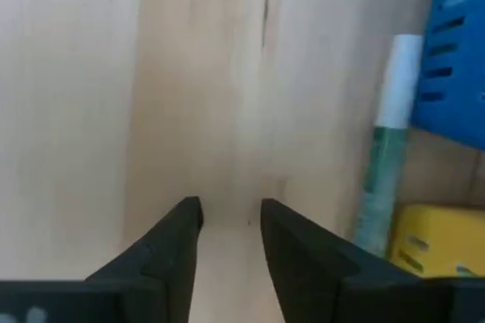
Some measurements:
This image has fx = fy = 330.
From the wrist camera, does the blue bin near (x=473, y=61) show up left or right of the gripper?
right
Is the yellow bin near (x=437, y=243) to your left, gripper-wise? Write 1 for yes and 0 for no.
0
